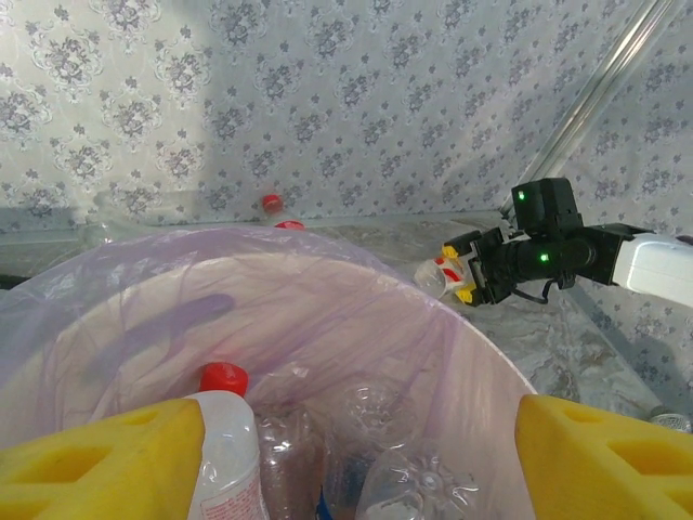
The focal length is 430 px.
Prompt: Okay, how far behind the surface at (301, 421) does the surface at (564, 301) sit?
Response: 0.461 m

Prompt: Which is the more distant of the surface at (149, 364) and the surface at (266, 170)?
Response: The surface at (266, 170)

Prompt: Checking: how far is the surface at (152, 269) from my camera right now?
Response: 0.206 m

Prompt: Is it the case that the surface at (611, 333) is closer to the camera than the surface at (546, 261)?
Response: No

